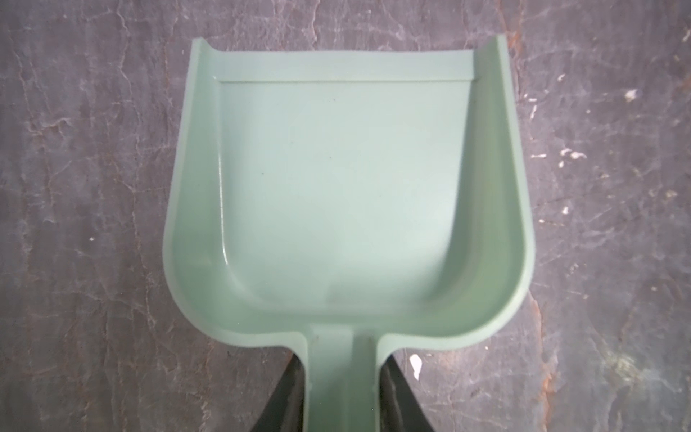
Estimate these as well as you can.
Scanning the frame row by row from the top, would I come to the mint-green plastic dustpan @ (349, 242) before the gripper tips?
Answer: yes
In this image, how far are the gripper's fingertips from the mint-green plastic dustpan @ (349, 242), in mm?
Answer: 45
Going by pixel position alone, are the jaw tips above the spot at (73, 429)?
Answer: yes
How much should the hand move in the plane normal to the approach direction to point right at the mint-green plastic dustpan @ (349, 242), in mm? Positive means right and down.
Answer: 4, -28
